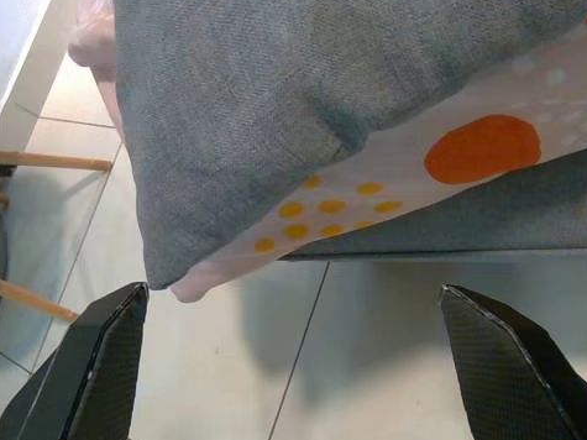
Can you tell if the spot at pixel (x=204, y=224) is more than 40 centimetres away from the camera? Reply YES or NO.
NO
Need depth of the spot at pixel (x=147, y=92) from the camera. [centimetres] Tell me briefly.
In camera coordinates, the spot at pixel (x=147, y=92) has a depth of 18.3 centimetres.
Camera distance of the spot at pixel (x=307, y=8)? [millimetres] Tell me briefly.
Measured from the camera, the spot at pixel (x=307, y=8) is 153 millimetres away.
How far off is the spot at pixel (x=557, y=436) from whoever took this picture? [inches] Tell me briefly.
In camera coordinates, the spot at pixel (x=557, y=436) has a depth of 2.9 inches.
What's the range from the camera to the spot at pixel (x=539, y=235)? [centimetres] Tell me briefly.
The spot at pixel (x=539, y=235) appears at a camera distance of 32.1 centimetres.
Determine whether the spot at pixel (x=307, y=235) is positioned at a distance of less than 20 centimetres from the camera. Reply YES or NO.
NO
